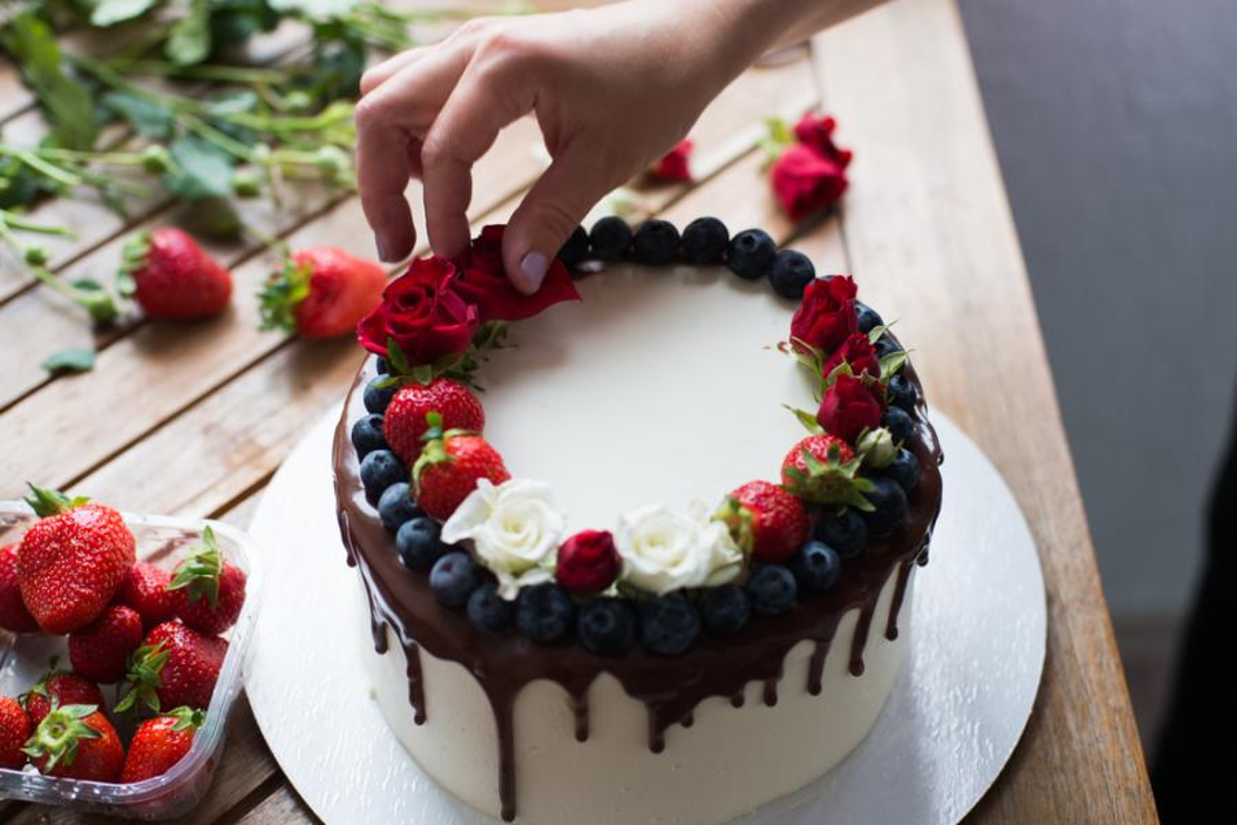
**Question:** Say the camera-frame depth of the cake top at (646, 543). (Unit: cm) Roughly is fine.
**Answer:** roughly 62 centimetres

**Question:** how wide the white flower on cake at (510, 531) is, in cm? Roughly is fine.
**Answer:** roughly 4 centimetres

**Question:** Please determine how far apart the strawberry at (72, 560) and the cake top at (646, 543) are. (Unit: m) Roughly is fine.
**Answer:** roughly 0.21 metres

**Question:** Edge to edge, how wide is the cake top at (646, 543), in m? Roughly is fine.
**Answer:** roughly 0.19 metres

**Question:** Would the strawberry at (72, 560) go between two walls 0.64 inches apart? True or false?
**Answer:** false

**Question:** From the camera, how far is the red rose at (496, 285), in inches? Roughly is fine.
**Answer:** roughly 28 inches

